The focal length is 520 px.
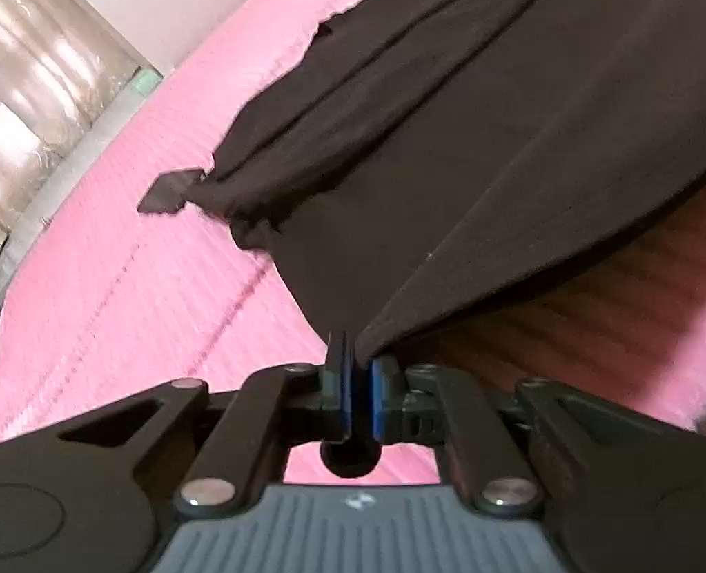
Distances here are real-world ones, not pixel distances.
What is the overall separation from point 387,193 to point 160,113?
861 mm

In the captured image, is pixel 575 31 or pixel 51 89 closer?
pixel 575 31

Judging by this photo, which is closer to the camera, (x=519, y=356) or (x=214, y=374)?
(x=519, y=356)

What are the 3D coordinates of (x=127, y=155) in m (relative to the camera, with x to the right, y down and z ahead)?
(-0.500, -0.277, 1.035)

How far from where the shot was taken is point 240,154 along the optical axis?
58.4 cm

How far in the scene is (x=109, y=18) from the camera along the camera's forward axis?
45.33 inches

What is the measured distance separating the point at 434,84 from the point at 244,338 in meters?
0.275

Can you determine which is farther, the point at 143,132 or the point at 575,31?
the point at 143,132

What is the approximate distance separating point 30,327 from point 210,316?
62.7 cm

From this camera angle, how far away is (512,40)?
1.319 feet

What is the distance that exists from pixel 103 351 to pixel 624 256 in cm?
56.5

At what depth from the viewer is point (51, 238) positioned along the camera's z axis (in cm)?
110.4

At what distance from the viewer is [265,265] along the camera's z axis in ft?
1.491

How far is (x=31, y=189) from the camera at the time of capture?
70.71 inches

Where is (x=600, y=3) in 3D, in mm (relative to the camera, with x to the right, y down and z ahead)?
(212, -234, 352)

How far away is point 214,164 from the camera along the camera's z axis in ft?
2.060

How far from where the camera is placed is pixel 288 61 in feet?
2.345

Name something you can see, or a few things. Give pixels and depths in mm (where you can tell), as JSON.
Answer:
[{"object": "dark brown garment", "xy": [542, 104]}, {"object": "pink bed", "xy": [148, 276], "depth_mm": 605}]
